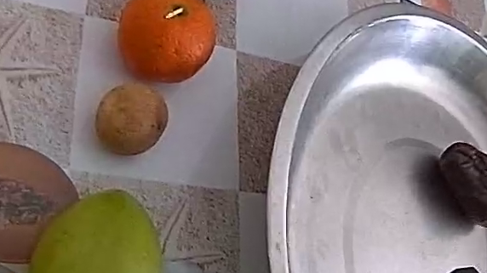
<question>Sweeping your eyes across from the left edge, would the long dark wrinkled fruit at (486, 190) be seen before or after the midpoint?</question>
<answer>after</answer>
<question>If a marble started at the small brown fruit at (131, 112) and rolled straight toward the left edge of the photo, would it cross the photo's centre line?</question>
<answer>no</answer>
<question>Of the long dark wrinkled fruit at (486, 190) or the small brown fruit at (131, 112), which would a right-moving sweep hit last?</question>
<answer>the long dark wrinkled fruit</answer>
